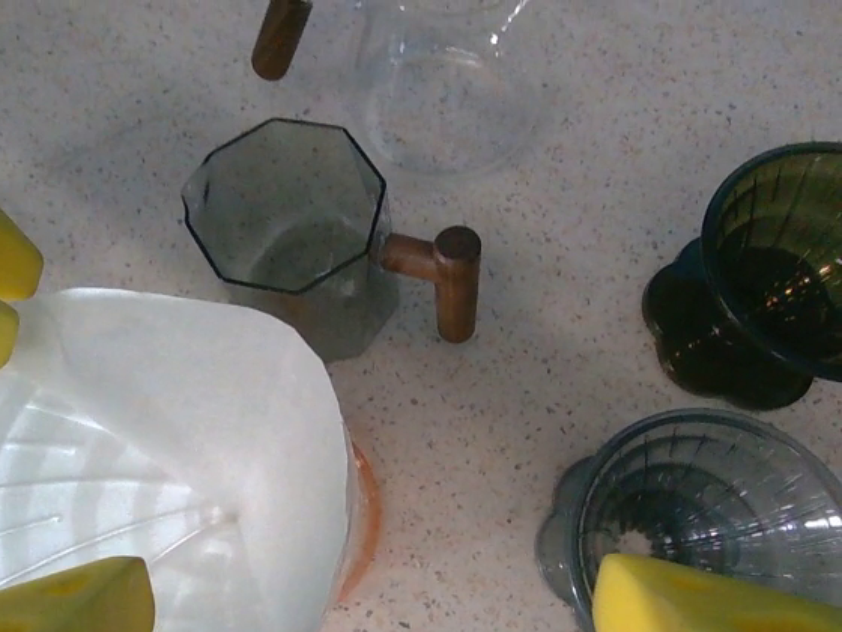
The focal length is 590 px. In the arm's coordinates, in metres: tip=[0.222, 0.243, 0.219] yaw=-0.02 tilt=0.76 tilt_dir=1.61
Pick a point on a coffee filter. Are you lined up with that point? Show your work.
Coffee filter: at (182, 437)
Where the gripper would land, going straight down: (394, 562)
Error right in the image ≈ -0.052 m
Error up in the image ≈ 0.033 m
Image right, in the arm's axes = (cos(yaw), sin(yaw)) = (cos(-0.02), sin(-0.02)) = (1.000, -0.020)
Image up, in the arm's axes = (-sin(yaw), cos(yaw)) = (0.020, 1.000)
Move = error right · image right + error up · image up = -0.052 · (1.000, -0.020) + 0.033 · (0.020, 1.000) = (-0.051, 0.034) m
New position = tip + move = (0.222, 0.243) + (-0.051, 0.034) = (0.171, 0.277) m
Distance to move = √((-0.051)² + 0.034²) = 0.061 m
Lined up (within 0.02 m)? 0.061 ≥ 0.02, so no
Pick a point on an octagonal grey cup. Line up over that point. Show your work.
Octagonal grey cup: at (284, 209)
Where the gripper would land, going straight down: (394, 562)
Error right in the image ≈ -0.057 m
Error up in the image ≈ 0.187 m
Image right, in the arm's axes = (cos(yaw), sin(yaw)) = (cos(-0.02), sin(-0.02)) = (1.000, -0.020)
Image up, in the arm's axes = (-sin(yaw), cos(yaw)) = (0.020, 1.000)
Move = error right · image right + error up · image up = -0.057 · (1.000, -0.020) + 0.187 · (0.020, 1.000) = (-0.053, 0.188) m
New position = tip + move = (0.222, 0.243) + (-0.053, 0.188) = (0.169, 0.431) m
Distance to move = √((-0.053)² + 0.188²) = 0.195 m
Lined up to begin with (within 0.02 m)? 0.195 ≥ 0.02, so no
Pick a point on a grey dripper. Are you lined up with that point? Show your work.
Grey dripper: at (707, 512)
Where the gripper would land, going straight down: (394, 562)
Error right in the image ≈ 0.135 m
Error up in the image ≈ 0.020 m
Image right, in the arm's axes = (cos(yaw), sin(yaw)) = (cos(-0.02), sin(-0.02)) = (1.000, -0.020)
Image up, in the arm's axes = (-sin(yaw), cos(yaw)) = (0.020, 1.000)
Move = error right · image right + error up · image up = 0.135 · (1.000, -0.020) + 0.020 · (0.020, 1.000) = (0.135, 0.017) m
New position = tip + move = (0.222, 0.243) + (0.135, 0.017) = (0.357, 0.260) m
Distance to move = √(0.135² + 0.017²) = 0.136 m
Lined up (within 0.02 m)? 0.136 ≥ 0.02, so no
